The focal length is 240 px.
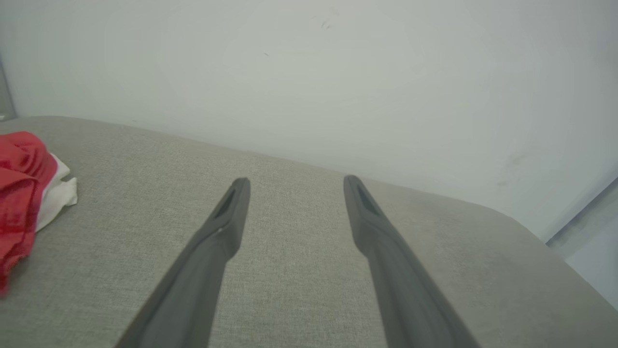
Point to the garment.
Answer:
(22, 189)

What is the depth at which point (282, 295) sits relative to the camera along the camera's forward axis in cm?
22.2

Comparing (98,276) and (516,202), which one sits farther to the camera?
(516,202)

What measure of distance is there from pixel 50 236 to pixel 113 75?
44.5 centimetres

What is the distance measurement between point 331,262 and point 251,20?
48.1cm

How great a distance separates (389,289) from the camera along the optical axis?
6.1 centimetres

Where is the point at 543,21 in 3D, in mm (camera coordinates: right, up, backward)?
(577, 352, -537)

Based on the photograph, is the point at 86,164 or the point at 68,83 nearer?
the point at 86,164

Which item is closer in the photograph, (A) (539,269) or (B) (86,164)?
(B) (86,164)

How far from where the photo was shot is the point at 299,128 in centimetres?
60.7

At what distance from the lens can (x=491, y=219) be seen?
529 millimetres

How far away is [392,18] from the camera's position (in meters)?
0.505

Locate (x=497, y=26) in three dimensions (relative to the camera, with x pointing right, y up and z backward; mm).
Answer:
(449, 330, -535)

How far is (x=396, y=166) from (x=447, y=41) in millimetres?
340

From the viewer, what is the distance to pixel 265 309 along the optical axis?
208 mm

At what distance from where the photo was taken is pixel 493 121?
658 millimetres

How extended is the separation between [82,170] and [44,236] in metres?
0.104

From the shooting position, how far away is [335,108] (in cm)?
59.0
